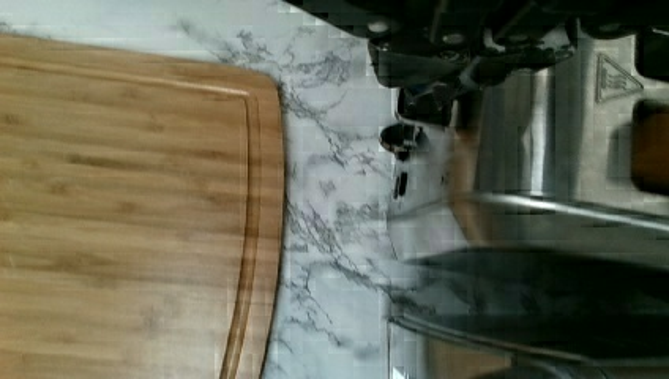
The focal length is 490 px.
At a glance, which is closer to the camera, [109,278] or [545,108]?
[545,108]

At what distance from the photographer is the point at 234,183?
35.0 centimetres

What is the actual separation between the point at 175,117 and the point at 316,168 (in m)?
0.11

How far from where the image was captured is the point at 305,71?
1.273 ft

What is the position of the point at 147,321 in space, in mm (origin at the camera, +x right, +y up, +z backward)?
(-130, -92, -327)

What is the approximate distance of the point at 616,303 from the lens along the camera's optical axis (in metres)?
0.38

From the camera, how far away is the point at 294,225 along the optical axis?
14.45 inches

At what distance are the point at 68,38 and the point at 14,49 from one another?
3.7cm

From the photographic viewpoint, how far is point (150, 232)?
0.34m

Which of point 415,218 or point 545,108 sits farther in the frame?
point 415,218

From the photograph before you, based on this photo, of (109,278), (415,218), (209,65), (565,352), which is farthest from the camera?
(209,65)

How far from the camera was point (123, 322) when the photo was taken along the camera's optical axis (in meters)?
0.33

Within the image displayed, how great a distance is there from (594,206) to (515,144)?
0.04 meters

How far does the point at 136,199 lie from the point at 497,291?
0.28m

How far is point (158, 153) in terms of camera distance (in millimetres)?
346

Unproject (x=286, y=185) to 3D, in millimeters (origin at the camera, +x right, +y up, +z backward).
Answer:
(-43, -1, -371)

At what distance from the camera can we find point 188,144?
1.148 feet

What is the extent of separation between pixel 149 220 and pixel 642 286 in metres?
0.38

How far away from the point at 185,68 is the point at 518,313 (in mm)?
310

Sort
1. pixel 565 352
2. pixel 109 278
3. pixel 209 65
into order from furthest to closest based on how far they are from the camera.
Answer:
pixel 209 65
pixel 109 278
pixel 565 352

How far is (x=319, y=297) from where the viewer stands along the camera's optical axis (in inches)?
14.19

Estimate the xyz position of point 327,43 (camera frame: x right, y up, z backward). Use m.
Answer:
(-0.012, 0.114, -0.395)
